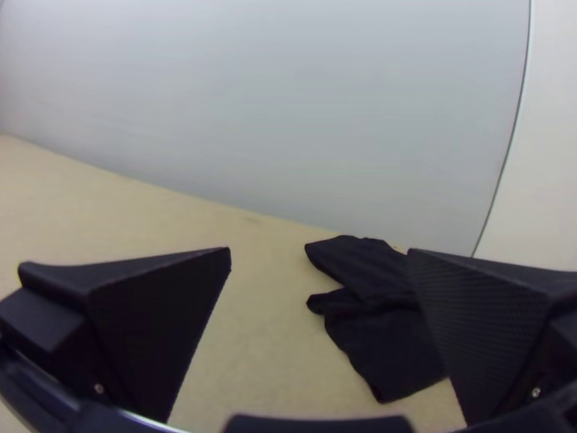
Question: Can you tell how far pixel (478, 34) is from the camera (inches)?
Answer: 18.6 in.

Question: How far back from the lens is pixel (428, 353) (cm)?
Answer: 24.2 cm.

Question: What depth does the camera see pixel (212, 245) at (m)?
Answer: 0.402 m.

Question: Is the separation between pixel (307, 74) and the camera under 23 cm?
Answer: No.

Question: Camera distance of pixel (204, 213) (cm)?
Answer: 49.9 cm.

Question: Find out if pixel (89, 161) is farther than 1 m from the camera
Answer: No.

